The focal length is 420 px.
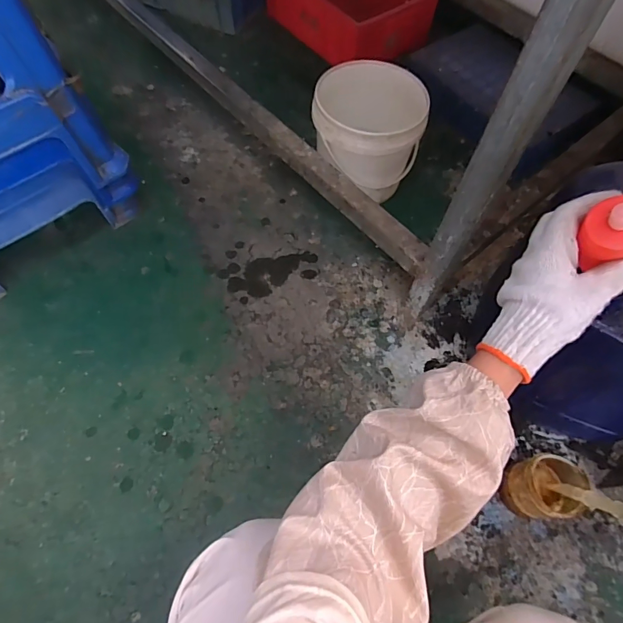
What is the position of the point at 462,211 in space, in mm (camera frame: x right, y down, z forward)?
(195, -130, 542)

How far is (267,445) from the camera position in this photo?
696 mm

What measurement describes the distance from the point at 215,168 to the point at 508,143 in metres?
0.716

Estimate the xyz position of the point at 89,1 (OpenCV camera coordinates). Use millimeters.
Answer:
(-680, -951, 1287)

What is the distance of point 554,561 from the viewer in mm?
633

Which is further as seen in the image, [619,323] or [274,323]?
[274,323]

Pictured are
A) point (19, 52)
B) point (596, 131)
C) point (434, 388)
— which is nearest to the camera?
point (434, 388)

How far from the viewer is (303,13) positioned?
1.142 metres

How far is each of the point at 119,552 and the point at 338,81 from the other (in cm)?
87.5

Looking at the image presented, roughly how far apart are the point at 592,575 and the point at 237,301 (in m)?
0.724

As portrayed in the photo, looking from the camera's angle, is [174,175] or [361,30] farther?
[361,30]

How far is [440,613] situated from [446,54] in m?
1.213

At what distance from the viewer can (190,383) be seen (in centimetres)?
73.5

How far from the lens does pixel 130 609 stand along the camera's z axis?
590 mm

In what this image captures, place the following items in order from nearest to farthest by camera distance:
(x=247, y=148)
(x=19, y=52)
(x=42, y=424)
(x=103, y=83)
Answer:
(x=19, y=52), (x=42, y=424), (x=247, y=148), (x=103, y=83)

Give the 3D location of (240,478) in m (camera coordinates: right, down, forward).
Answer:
(-0.114, 0.268, 0.672)

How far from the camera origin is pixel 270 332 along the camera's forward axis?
791 millimetres

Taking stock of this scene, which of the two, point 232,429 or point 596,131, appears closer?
point 232,429

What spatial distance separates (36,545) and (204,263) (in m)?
0.535

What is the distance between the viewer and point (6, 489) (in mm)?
652

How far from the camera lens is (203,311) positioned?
0.810m

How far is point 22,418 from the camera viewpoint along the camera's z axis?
700mm

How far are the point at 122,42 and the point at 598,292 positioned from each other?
140.7 centimetres
